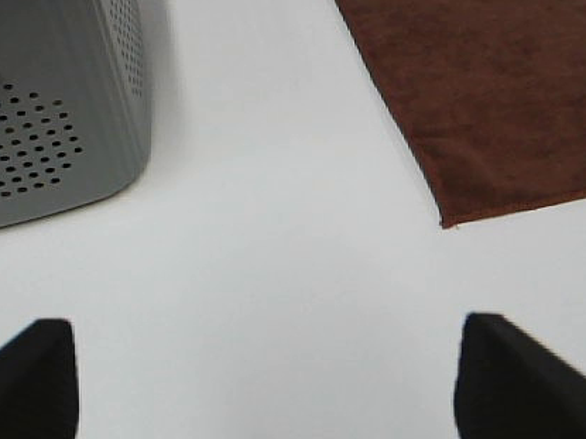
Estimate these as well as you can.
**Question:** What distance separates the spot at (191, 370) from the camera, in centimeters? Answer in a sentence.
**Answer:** The spot at (191, 370) is at a depth of 39.7 cm.

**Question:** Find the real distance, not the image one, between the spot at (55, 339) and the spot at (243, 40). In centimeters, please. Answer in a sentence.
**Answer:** The distance from the spot at (55, 339) to the spot at (243, 40) is 50.2 cm.

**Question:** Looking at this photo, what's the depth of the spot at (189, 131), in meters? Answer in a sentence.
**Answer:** Looking through the camera, the spot at (189, 131) is about 0.515 m away.

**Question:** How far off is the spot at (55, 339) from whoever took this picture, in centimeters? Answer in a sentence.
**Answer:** The spot at (55, 339) is at a depth of 10.6 cm.

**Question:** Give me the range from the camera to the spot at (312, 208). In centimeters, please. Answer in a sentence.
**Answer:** Seen from the camera, the spot at (312, 208) lies at a depth of 46.4 cm.

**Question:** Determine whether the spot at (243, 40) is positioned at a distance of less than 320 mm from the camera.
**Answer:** No

